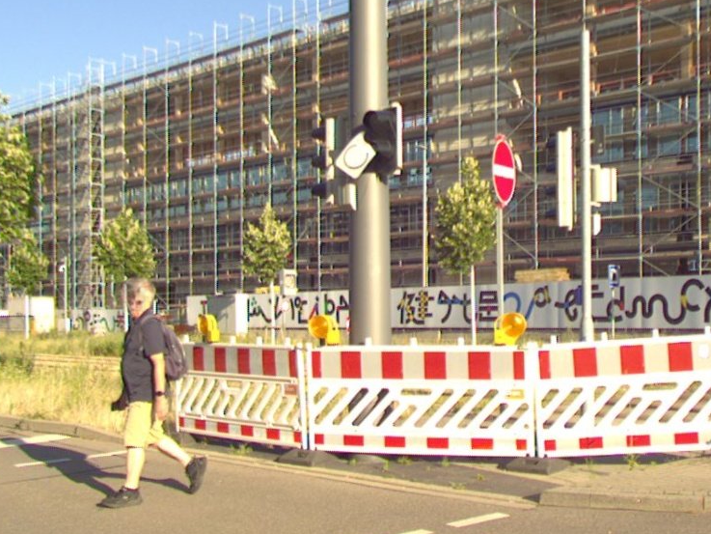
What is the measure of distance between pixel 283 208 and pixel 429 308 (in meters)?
21.6

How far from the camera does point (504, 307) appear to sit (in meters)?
44.5

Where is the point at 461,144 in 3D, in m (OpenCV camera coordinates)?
(6.32, -7.03, 56.89)

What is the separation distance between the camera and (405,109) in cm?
6726

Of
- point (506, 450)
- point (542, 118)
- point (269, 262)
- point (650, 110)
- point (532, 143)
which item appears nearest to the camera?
point (506, 450)

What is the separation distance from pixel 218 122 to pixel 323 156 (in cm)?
1214

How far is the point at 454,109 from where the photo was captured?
57229mm

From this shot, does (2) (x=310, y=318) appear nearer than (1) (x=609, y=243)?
No

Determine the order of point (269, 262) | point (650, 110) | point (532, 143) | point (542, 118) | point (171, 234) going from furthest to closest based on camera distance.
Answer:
point (171, 234) → point (532, 143) → point (542, 118) → point (650, 110) → point (269, 262)

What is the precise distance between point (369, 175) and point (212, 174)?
1735 centimetres

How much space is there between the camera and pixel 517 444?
8212 millimetres

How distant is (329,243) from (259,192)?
330 inches

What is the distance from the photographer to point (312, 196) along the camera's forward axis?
6608 centimetres

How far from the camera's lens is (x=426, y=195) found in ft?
192

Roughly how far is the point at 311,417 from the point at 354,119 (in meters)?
59.5

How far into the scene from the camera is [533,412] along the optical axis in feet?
44.1

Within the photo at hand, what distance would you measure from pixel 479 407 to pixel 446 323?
113 feet

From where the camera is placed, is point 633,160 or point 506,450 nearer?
point 506,450

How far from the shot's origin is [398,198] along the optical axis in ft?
197

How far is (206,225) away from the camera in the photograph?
7136 centimetres

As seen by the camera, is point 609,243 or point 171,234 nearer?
point 609,243

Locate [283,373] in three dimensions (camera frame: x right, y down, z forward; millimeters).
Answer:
(-666, 977, 9097)

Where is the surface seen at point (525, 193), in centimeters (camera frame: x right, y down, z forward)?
(947, -392, 5302)
